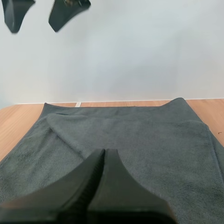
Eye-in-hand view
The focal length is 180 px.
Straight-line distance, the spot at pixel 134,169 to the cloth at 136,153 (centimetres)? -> about 3.6 centimetres
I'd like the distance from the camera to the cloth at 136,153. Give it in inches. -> about 12.4 inches
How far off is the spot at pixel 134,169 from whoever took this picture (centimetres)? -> about 28.4 centimetres
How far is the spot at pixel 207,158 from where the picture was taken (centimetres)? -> about 28.8 centimetres
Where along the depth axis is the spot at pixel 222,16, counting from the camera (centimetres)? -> about 36.8 centimetres
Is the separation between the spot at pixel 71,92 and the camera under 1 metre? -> yep
